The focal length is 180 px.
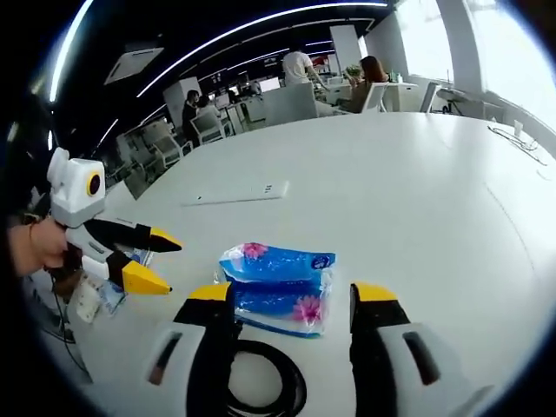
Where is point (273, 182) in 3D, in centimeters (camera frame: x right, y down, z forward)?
(-3.1, -4.4, 40.1)

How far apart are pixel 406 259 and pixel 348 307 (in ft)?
0.303

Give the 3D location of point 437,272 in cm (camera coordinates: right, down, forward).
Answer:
(17.8, 8.3, 15.1)

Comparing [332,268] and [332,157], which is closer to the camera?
[332,268]

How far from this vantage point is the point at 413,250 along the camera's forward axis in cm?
18.7

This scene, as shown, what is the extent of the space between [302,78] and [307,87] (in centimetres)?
94.3

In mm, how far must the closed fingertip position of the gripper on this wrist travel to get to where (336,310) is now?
79

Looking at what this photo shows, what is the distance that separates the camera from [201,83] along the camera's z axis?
8.822 feet

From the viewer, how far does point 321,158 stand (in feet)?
1.445

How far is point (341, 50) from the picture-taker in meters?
3.780

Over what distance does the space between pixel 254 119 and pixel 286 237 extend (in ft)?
17.977

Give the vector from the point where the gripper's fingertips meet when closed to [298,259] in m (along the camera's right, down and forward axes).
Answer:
(0.003, 0.016, 0.094)

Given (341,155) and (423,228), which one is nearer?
(423,228)

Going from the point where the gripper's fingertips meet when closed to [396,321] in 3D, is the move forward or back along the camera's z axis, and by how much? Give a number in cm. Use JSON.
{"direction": "back", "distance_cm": 7.3}

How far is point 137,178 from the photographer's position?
12.672 ft

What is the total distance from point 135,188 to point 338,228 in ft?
17.437

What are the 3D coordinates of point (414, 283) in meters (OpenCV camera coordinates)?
(0.143, 0.091, 0.154)

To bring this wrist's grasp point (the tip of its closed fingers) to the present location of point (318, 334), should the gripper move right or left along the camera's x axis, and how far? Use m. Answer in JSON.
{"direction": "right", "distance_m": 0.019}

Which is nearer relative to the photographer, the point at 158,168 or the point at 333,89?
the point at 333,89

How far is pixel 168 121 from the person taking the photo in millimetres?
4768

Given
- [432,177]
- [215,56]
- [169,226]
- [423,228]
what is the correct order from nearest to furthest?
1. [423,228]
2. [432,177]
3. [169,226]
4. [215,56]

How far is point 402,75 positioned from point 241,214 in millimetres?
4823

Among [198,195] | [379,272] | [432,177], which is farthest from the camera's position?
[198,195]

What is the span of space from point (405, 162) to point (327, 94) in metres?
2.670

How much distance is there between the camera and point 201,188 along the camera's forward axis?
0.492 meters

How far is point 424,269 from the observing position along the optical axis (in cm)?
16.1

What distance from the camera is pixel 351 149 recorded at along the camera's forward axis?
1.445 feet
